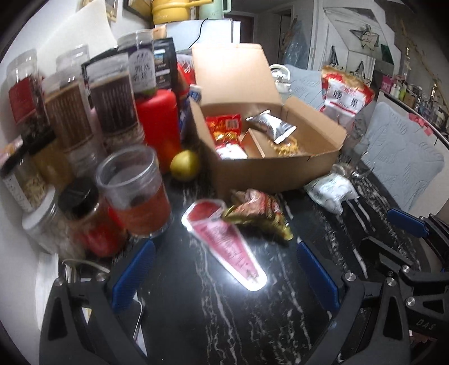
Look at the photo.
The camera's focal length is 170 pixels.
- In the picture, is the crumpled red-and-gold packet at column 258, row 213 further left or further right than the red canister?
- Right.
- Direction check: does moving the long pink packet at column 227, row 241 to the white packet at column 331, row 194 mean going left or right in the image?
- Right.
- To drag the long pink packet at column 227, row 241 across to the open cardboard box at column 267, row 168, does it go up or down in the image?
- Up.
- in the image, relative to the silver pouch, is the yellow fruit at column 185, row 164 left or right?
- Left.
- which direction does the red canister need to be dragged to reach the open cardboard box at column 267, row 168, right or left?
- Right.
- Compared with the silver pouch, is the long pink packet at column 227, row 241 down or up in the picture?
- Down.
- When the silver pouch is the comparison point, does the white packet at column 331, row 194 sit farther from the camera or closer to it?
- Closer.
